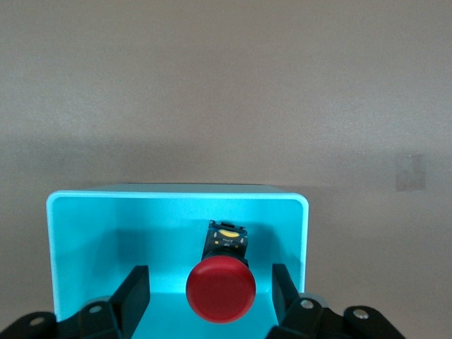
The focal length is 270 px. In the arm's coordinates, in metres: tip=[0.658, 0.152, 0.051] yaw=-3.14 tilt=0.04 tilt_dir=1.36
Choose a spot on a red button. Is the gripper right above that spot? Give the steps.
Red button: at (219, 289)
Where the gripper would land: (211, 276)
Offset right in the image ≈ 0.006 m
Offset up in the image ≈ 0.004 m
Image right, in the arm's axes = (cos(yaw), sin(yaw)) = (cos(-3.14), sin(-3.14)) = (-1.000, -0.002)
Image up, in the arm's axes = (-sin(yaw), cos(yaw)) = (0.002, -1.000)
Move = offset right × image right + offset up × image up = 0.006 × (-1.000, -0.002) + 0.004 × (0.002, -1.000) = (-0.006, -0.004) m
Goal = tip + move = (0.658, 0.152) + (-0.006, -0.004) = (0.652, 0.148) m
Length of the move = √((-0.006)² + (-0.004)²) = 0.007 m
Lined up (within 0.02 m)? 0.007 < 0.02, so yes
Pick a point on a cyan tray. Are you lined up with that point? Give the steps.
Cyan tray: at (176, 204)
Where the gripper would land: (211, 276)
Offset right in the image ≈ -0.031 m
Offset up in the image ≈ 0.031 m
Image right, in the arm's axes = (cos(yaw), sin(yaw)) = (cos(-3.14), sin(-3.14)) = (-1.000, -0.002)
Image up, in the arm's axes = (-sin(yaw), cos(yaw)) = (0.002, -1.000)
Move = offset right × image right + offset up × image up = -0.031 × (-1.000, -0.002) + 0.031 × (0.002, -1.000) = (0.031, -0.031) m
Goal = tip + move = (0.658, 0.152) + (0.031, -0.031) = (0.689, 0.121) m
Length of the move = √(0.031² + (-0.031)²) = 0.044 m
Lined up (within 0.02 m)? 0.044 ≥ 0.02, so no
